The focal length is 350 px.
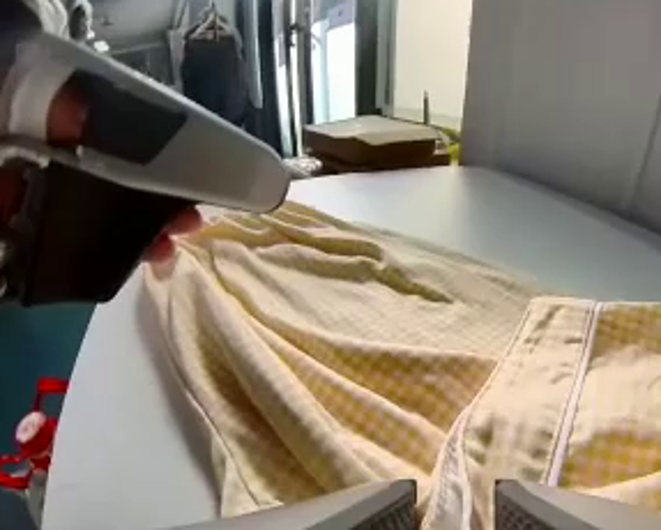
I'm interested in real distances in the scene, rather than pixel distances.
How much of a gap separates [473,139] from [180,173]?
0.659m

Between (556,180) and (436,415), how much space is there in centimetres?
53.2

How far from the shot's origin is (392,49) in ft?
4.565

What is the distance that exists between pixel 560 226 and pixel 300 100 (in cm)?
225.1

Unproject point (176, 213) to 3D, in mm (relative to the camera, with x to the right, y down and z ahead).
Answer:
(-66, -22, 156)

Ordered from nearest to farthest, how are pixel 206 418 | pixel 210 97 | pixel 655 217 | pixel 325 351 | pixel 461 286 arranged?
pixel 206 418 < pixel 325 351 < pixel 461 286 < pixel 655 217 < pixel 210 97

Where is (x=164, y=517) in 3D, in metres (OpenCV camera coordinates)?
(-0.084, 0.108, 0.139)

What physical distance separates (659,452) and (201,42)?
3.546 m

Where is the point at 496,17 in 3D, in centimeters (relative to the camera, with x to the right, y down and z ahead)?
(26.4, -47.3, 53.6)

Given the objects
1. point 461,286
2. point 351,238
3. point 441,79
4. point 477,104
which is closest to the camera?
point 461,286

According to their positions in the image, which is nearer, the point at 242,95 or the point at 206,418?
the point at 206,418

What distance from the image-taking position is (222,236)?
1.116 ft

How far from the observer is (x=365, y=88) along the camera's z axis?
61.56 inches

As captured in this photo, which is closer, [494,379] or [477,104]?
[494,379]

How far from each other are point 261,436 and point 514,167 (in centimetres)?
62.7

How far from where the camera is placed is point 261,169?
0.485ft

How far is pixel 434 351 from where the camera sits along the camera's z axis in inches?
7.08

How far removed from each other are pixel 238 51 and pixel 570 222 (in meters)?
3.396

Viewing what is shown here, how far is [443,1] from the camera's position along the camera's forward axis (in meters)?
1.033

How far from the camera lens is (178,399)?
20.0 cm

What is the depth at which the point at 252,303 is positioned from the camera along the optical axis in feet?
0.829

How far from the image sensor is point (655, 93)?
1.047 feet

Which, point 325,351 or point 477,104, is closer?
point 325,351
